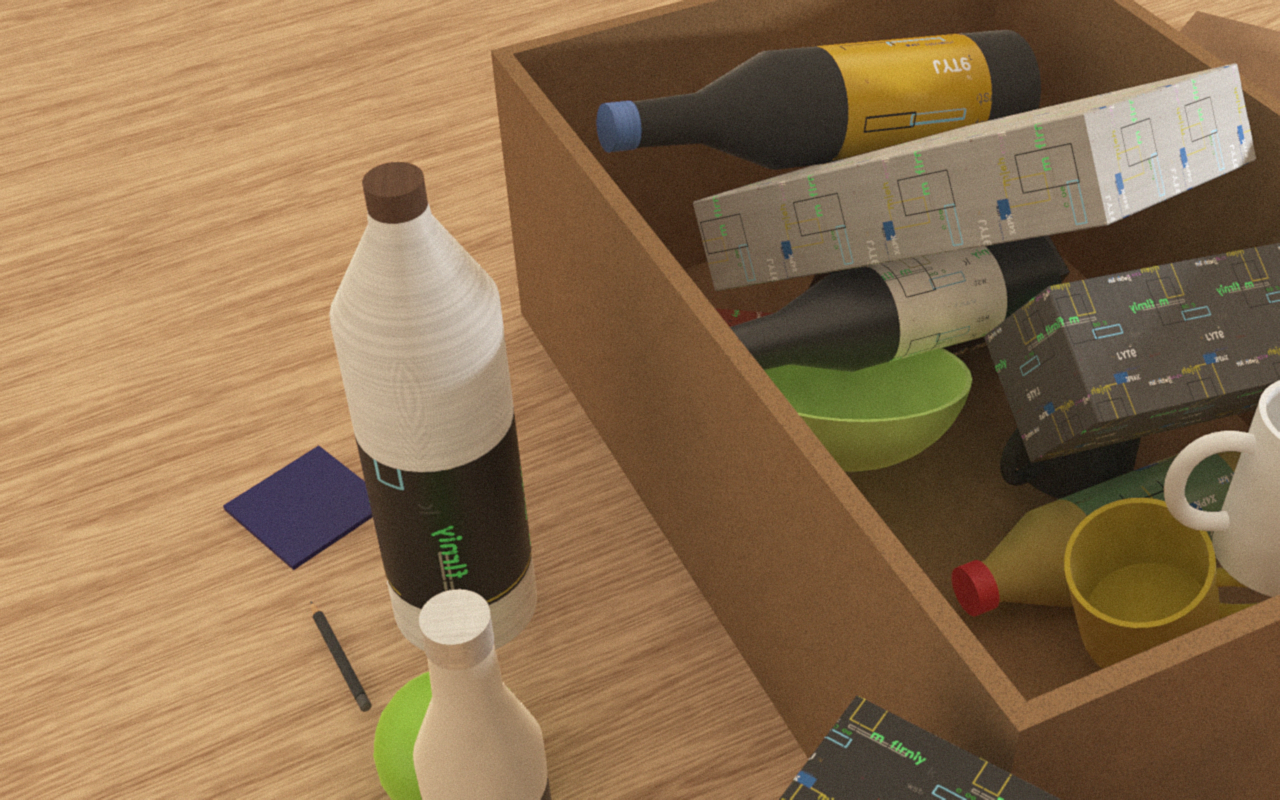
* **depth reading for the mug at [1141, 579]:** 0.918 metres
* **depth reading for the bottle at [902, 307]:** 0.949 metres
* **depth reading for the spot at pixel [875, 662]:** 0.755 metres
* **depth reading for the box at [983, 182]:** 0.860 metres
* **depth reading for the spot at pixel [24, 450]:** 1.107 metres
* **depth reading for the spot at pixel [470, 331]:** 0.809 metres
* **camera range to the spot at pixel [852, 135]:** 1.030 metres
